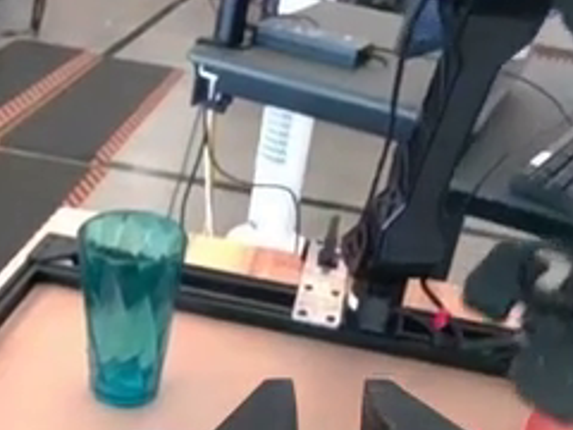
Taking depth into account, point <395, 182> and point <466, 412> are 27.0 cm apart.
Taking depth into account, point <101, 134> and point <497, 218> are 314.2 cm apart.
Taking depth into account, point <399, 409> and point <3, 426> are 67.9 cm apart.
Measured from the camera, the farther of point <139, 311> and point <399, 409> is point <139, 311>.
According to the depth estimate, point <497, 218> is 129.4 cm from the camera.
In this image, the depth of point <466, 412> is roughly 82.4 cm.
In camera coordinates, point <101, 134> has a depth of 410.9 cm.
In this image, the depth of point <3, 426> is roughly 68.9 cm.
